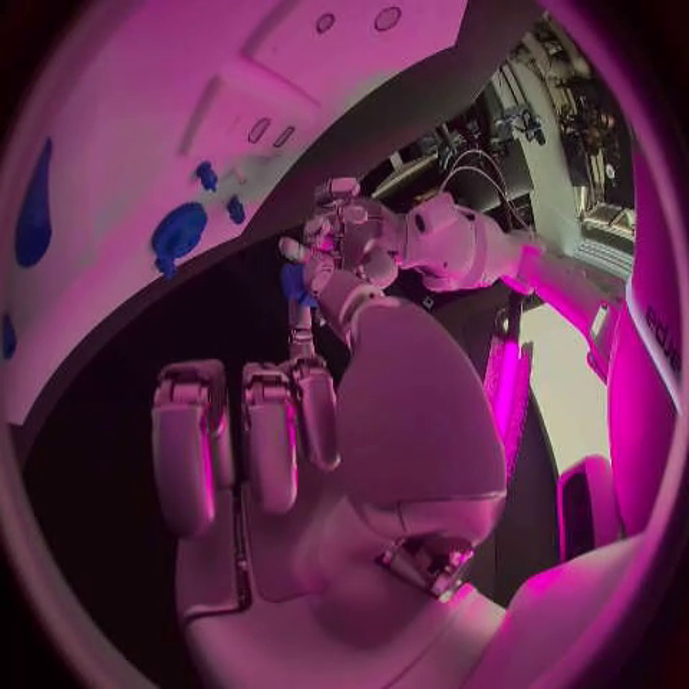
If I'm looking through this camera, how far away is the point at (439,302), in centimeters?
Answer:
264 centimeters
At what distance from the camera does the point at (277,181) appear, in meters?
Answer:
0.23 meters
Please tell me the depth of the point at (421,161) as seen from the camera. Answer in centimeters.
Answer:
110 centimeters
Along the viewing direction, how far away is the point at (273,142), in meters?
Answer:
0.14 meters
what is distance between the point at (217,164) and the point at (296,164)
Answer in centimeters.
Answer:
14 centimeters
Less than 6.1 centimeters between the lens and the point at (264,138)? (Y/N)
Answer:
N
